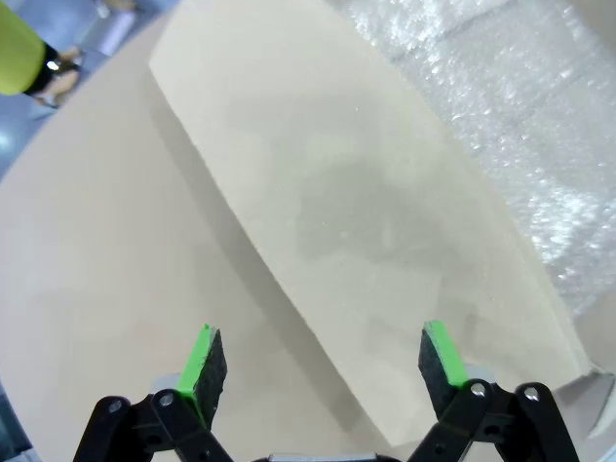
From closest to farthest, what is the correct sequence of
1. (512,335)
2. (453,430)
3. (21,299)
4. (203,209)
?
(453,430)
(512,335)
(203,209)
(21,299)

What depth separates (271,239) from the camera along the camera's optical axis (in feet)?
0.69

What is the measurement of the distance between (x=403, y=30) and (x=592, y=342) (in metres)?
0.29

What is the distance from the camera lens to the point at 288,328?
0.24 meters

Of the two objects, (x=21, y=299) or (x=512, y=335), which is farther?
(x=21, y=299)

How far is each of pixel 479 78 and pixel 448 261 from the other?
167 millimetres

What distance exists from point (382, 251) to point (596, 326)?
207 millimetres

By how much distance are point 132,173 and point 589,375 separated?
1.380 feet

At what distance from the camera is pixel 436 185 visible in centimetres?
14.7

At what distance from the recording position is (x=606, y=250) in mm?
192

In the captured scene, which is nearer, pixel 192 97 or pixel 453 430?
pixel 453 430

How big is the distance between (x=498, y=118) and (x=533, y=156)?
0.04m

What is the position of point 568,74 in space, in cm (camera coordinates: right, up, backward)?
(22.1, 13.3, -21.9)

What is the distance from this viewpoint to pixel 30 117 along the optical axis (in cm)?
137.2

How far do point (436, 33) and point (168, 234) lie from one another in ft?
0.87

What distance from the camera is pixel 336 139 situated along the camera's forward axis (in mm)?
170

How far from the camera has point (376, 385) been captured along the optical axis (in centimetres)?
18.9

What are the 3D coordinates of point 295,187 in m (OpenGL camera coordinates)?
(-0.007, 0.024, -0.191)

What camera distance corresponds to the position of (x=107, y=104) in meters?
0.29

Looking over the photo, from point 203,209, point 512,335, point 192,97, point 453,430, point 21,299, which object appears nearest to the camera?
point 453,430

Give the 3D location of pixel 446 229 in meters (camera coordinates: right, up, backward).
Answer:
(0.061, 0.001, -0.148)

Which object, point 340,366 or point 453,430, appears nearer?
point 453,430

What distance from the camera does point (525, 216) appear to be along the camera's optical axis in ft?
0.70
